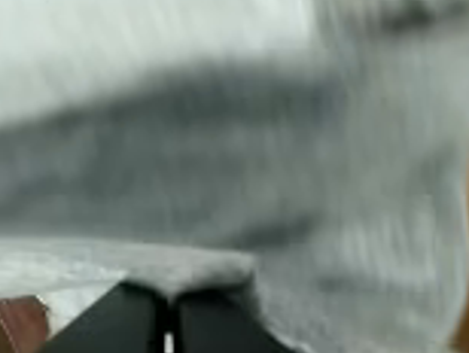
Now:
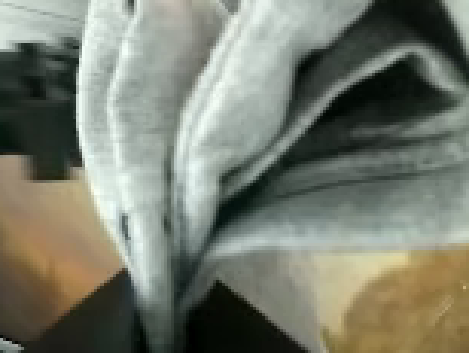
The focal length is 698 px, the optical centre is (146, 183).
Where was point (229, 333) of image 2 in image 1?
on the gripper
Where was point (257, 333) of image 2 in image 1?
on the gripper
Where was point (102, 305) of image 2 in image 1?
on the gripper
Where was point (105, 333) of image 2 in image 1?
on the gripper
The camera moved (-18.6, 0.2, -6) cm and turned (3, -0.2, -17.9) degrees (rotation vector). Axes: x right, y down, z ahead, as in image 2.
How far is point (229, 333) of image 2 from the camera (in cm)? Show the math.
Match in image 1: it moves with the camera, so can't triangulate
Depth by eye ≈ 14.4 cm
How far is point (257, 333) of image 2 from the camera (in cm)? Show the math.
Match in image 1: it moves with the camera, so can't triangulate
Depth by eye ≈ 14.3 cm
